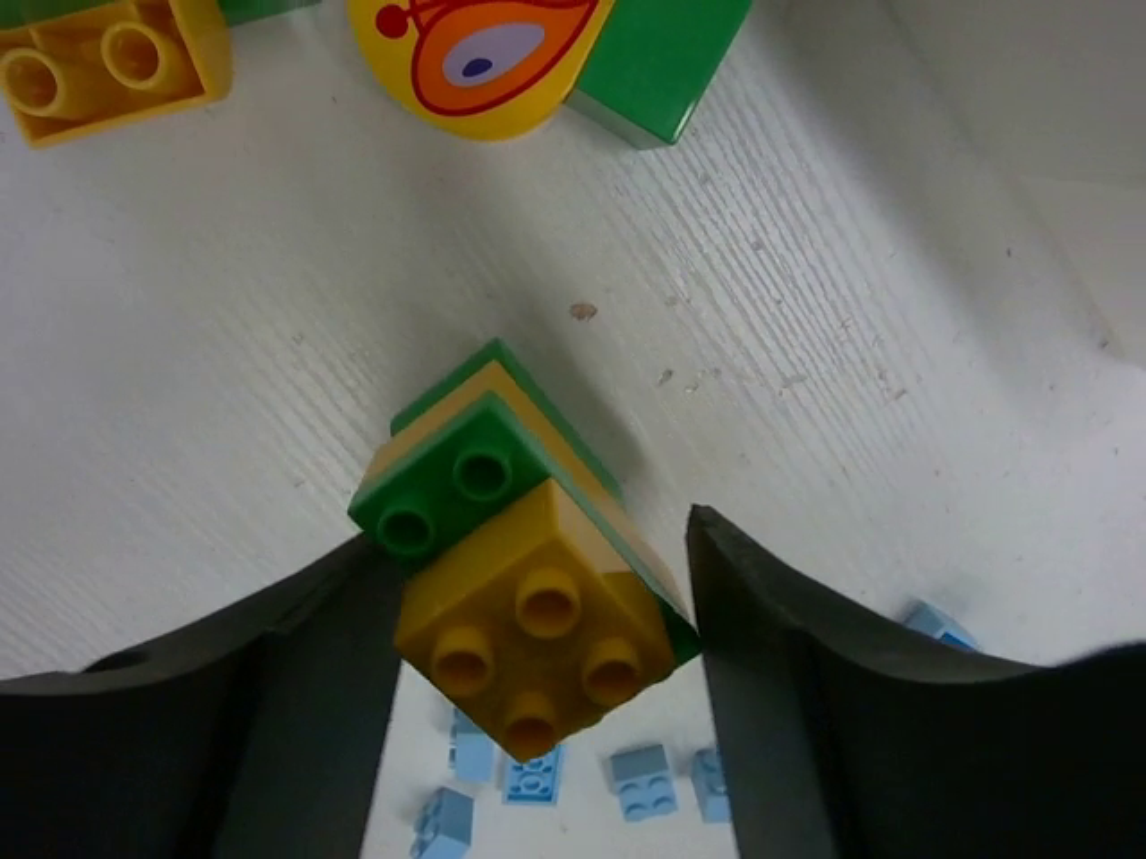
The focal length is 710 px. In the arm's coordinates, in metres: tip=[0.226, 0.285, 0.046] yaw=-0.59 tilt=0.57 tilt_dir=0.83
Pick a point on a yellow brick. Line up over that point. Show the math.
Yellow brick: at (530, 625)
Where the gripper would land: (551, 525)
Error right in the picture ≈ -0.006 m
Error up in the picture ≈ 0.006 m, ignoring height (the point only appears below the landing spot because of the viewpoint)
Picture right, in the arm's axes = (cos(yaw), sin(yaw)) = (cos(-0.59), sin(-0.59)) = (0.831, -0.556)
Picture up, in the arm's axes = (-sin(yaw), cos(yaw)) = (0.556, 0.831)
Move = error right · picture right + error up · picture up = -0.006 · (0.831, -0.556) + 0.006 · (0.556, 0.831) = (-0.002, 0.008) m
New position = tip + move = (0.226, 0.285) + (-0.002, 0.008) = (0.224, 0.293) m
Length of the move = √((-0.002)² + 0.008²) = 0.008 m
Already lined up (within 0.02 m)? 0.008 < 0.02, so yes
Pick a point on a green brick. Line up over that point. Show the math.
Green brick: at (419, 491)
Where the gripper would land: (551, 525)
Error right in the picture ≈ -0.022 m
Error up in the picture ≈ 0.020 m
Picture right, in the arm's axes = (cos(yaw), sin(yaw)) = (cos(-0.59), sin(-0.59)) = (0.831, -0.556)
Picture up, in the arm's axes = (-sin(yaw), cos(yaw)) = (0.556, 0.831)
Move = error right · picture right + error up · picture up = -0.022 · (0.831, -0.556) + 0.020 · (0.556, 0.831) = (-0.007, 0.029) m
New position = tip + move = (0.226, 0.285) + (-0.007, 0.029) = (0.219, 0.314) m
Length of the move = √((-0.007)² + 0.029²) = 0.030 m
Already lined up (within 0.02 m)? 0.030 ≥ 0.02, so no
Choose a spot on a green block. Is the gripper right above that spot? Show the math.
Green block: at (658, 52)
Where the gripper would land: (551, 525)
Error right in the picture ≈ 0.018 m
Error up in the picture ≈ 0.087 m
Picture right, in the arm's axes = (cos(yaw), sin(yaw)) = (cos(-0.59), sin(-0.59)) = (0.831, -0.556)
Picture up, in the arm's axes = (-sin(yaw), cos(yaw)) = (0.556, 0.831)
Move = error right · picture right + error up · picture up = 0.018 · (0.831, -0.556) + 0.087 · (0.556, 0.831) = (0.063, 0.062) m
New position = tip + move = (0.226, 0.285) + (0.063, 0.062) = (0.289, 0.347) m
Length of the move = √(0.063² + 0.062²) = 0.088 m
Lined up (within 0.02 m)? 0.088 ≥ 0.02, so no
